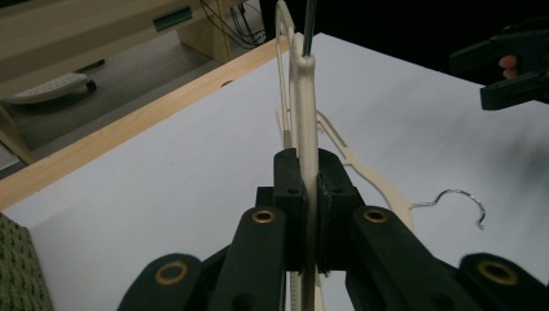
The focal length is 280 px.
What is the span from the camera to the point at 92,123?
1.457m

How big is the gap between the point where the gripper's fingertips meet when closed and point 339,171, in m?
0.025

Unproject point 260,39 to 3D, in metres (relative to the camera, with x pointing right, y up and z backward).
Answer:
(-0.093, 0.770, -1.859)

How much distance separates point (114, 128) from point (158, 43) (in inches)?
72.29

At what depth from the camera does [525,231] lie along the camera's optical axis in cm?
28.7

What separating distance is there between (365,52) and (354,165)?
0.305 meters

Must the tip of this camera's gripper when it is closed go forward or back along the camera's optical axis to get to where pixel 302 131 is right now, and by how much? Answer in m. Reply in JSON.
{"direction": "back", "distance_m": 0.023}

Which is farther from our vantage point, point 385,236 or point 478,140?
point 478,140

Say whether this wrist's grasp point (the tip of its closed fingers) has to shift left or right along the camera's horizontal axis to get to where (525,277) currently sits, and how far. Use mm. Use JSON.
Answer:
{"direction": "right", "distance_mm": 39}

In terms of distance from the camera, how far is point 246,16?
183.3 centimetres

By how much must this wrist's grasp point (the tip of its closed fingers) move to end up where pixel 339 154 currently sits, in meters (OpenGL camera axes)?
(0.078, 0.009, -0.265)

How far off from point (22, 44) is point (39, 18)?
11.9cm

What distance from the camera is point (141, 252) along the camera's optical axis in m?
0.304

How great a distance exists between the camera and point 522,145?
364 mm

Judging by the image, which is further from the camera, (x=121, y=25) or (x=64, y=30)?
(x=121, y=25)

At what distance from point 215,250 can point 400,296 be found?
275 millimetres

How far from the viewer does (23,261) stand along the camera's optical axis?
0.911 feet

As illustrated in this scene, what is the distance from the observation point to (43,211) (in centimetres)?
35.2

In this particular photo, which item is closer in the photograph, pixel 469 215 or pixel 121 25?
pixel 469 215

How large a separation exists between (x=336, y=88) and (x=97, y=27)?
1.211m

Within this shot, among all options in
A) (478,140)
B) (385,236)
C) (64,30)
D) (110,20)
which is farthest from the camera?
(110,20)

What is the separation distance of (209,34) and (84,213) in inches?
62.27

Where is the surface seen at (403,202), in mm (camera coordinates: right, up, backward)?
(146, -54, -319)

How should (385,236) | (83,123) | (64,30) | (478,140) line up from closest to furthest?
(385,236) → (478,140) → (64,30) → (83,123)

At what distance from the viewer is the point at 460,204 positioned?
314mm

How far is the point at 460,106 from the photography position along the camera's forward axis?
425 mm

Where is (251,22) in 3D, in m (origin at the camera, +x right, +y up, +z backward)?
(-0.151, 0.868, -1.830)
